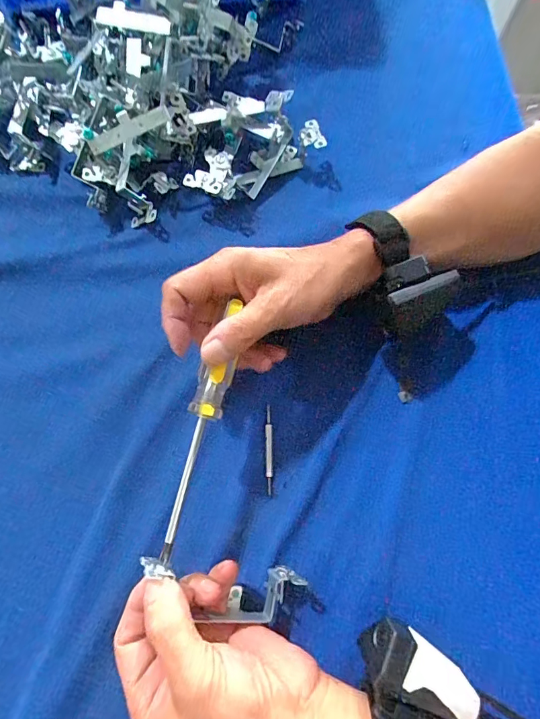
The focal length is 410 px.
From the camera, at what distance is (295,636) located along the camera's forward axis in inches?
11.08

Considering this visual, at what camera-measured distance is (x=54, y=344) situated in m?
0.374

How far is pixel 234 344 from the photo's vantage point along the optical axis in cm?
25.9

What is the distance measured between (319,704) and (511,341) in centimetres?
31.6

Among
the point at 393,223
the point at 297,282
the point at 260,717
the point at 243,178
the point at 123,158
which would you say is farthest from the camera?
the point at 243,178

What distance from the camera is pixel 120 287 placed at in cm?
37.5

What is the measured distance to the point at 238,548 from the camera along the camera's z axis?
0.303 metres

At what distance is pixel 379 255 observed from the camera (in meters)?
0.301

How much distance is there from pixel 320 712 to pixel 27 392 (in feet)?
1.087

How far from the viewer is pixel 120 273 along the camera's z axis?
0.373 meters

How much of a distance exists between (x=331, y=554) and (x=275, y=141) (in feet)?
1.214

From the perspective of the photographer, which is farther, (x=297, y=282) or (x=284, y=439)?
(x=284, y=439)

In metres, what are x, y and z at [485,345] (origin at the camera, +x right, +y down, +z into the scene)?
(0.192, -0.013, 0.365)

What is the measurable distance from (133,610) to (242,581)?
8.1 cm

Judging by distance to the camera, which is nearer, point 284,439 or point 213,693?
point 213,693

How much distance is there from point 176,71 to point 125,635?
442mm

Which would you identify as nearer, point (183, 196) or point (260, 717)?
point (260, 717)

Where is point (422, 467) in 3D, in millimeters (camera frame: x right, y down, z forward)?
(134, 95, 359)

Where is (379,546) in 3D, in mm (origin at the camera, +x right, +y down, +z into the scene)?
(87, 148, 325)

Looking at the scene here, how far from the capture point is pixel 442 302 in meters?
0.330

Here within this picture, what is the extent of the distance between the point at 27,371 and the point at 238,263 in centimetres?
23.6

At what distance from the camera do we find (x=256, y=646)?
248 millimetres

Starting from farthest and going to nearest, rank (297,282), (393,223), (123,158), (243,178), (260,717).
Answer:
(243,178)
(123,158)
(393,223)
(297,282)
(260,717)
